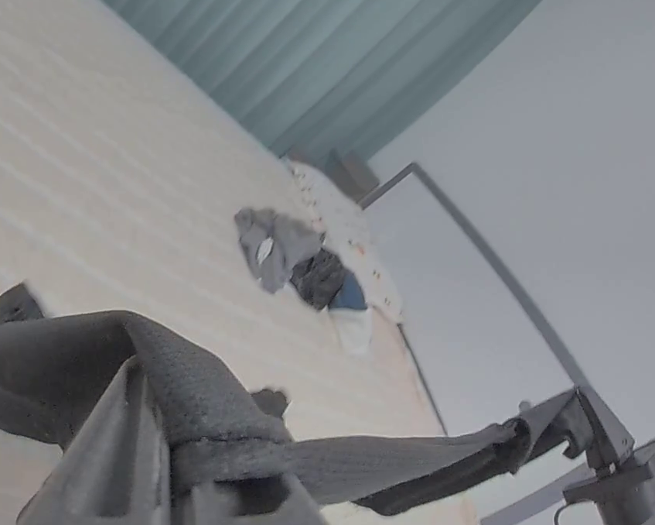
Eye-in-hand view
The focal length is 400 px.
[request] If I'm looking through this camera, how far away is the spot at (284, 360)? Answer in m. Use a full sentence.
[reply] From where the picture was taken, the spot at (284, 360) is about 0.77 meters away.
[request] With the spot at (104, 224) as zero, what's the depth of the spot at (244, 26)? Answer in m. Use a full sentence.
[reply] Seen from the camera, the spot at (244, 26) lies further off than the spot at (104, 224) by about 1.04 meters.
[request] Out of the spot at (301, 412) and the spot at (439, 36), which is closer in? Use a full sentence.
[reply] Of the spot at (301, 412) and the spot at (439, 36), the shallower in depth is the spot at (301, 412).
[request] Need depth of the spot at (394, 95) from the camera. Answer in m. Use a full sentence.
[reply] The spot at (394, 95) has a depth from the camera of 2.03 meters.
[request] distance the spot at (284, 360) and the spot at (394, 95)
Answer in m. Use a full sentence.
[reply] The vector from the spot at (284, 360) to the spot at (394, 95) has a length of 1.68 meters.
